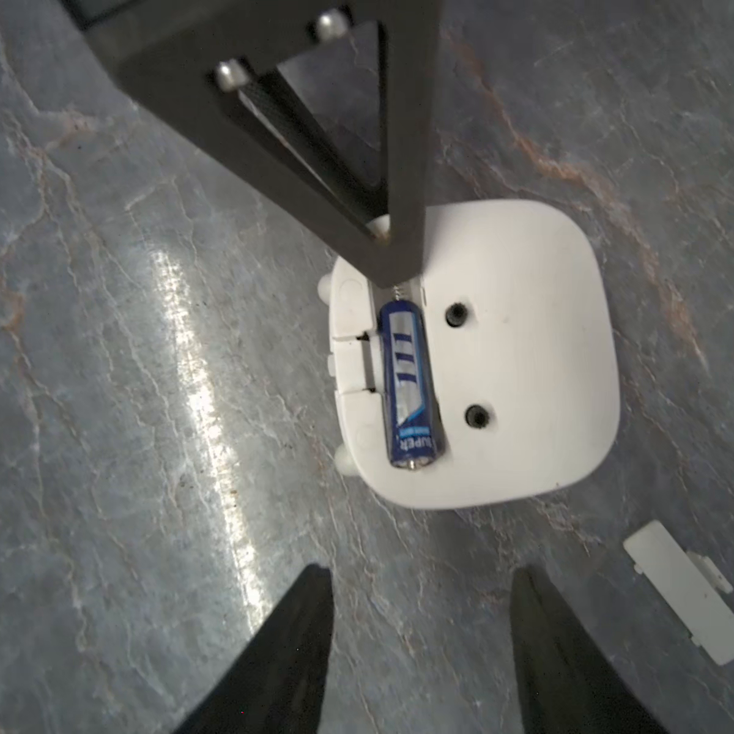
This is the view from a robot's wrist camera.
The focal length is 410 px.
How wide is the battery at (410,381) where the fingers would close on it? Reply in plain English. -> 1.3 centimeters
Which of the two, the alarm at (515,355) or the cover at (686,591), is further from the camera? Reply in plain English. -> The cover, by depth.
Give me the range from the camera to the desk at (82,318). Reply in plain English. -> The desk at (82,318) sits about 15.9 centimeters away.
